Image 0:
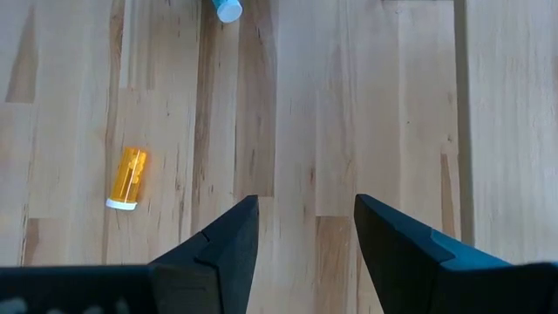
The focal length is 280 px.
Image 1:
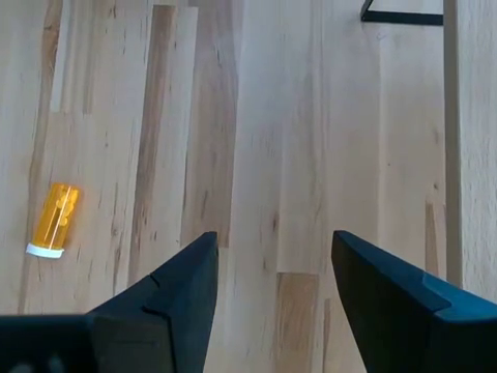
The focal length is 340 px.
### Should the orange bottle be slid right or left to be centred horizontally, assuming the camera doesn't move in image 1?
right

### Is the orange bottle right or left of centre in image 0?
left

